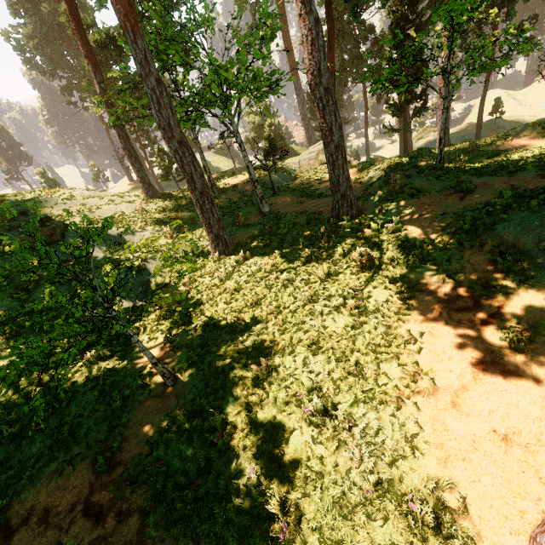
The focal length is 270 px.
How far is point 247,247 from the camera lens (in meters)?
14.0

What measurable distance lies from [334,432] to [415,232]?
8062 millimetres

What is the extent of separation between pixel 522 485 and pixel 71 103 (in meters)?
66.0

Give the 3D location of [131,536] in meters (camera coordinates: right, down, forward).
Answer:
(-2.63, 4.92, 5.08)

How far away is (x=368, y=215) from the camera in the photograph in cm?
1291

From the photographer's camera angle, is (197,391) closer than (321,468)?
No

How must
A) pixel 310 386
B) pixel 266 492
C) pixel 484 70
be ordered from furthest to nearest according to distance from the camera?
pixel 484 70 → pixel 310 386 → pixel 266 492

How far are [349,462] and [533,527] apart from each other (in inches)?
97.6

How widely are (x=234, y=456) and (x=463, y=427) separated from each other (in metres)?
4.42

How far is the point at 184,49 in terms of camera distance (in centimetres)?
2794

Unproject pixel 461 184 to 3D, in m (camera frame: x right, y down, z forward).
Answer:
(7.86, -3.67, 11.36)

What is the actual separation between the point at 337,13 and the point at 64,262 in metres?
50.2

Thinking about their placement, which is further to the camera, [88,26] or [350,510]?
[88,26]

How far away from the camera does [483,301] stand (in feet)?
22.6

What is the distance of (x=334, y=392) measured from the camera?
6211 millimetres

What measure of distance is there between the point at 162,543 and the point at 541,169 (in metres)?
17.0

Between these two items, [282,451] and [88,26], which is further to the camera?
[88,26]

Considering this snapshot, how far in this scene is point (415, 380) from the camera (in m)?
5.86

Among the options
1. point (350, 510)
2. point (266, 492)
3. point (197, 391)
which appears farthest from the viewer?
point (197, 391)

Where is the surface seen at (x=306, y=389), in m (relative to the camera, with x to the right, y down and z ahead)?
(0.77, 2.67, 6.21)

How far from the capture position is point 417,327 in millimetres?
6969

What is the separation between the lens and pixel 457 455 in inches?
181

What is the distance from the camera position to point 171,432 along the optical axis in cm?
665
